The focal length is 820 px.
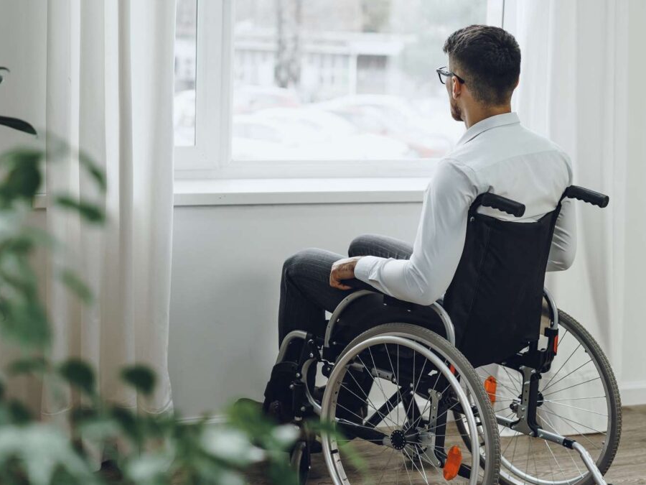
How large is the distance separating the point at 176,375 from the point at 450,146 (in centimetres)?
125

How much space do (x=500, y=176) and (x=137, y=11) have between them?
1106mm

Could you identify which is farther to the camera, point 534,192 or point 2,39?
point 2,39

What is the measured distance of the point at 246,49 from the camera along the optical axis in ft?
8.76

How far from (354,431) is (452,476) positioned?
28cm

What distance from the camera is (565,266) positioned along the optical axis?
2.07 meters

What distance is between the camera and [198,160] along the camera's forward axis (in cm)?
263

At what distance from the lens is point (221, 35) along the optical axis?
2.56 meters

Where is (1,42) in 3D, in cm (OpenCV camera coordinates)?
(-86, -53, 217)

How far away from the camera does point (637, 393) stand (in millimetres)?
2928

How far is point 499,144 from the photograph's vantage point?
181cm

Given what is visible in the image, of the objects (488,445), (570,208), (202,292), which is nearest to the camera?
(488,445)

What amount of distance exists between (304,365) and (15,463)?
5.31ft

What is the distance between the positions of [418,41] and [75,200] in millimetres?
2556

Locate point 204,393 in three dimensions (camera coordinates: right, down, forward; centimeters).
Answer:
(-37, 47, 255)

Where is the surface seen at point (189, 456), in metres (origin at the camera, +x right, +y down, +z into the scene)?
(-0.07, 0.11, 0.42)

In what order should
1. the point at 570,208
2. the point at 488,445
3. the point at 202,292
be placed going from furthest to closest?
the point at 202,292
the point at 570,208
the point at 488,445

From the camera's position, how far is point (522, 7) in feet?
8.40

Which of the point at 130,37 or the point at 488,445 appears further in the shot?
the point at 130,37

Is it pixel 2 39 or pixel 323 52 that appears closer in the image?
pixel 2 39

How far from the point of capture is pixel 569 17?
8.23 ft

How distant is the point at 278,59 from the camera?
2712 millimetres

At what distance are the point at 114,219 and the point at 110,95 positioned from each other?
34cm
